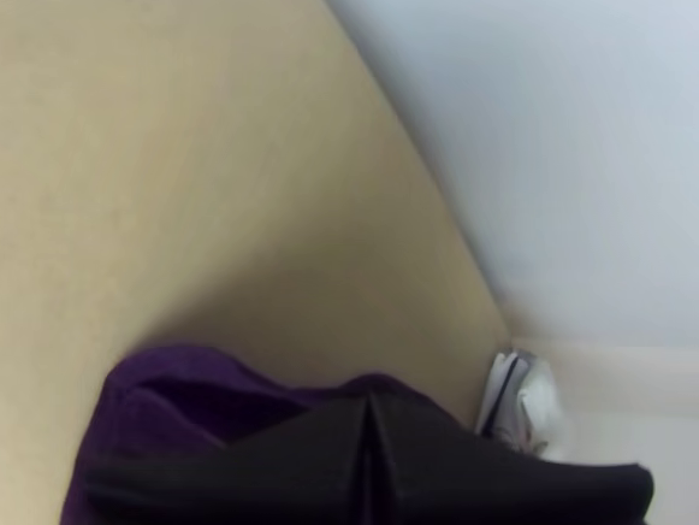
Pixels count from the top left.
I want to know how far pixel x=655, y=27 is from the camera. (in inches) Roughly 12.8 in.
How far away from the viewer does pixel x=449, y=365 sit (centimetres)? Roughly 50.9 cm.
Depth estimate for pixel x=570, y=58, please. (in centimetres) Roughly 42.0 cm.
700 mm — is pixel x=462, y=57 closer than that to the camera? Yep.
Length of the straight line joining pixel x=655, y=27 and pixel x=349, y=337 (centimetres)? Roughly 48.9 cm.
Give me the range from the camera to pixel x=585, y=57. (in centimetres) Roughly 40.9 cm.
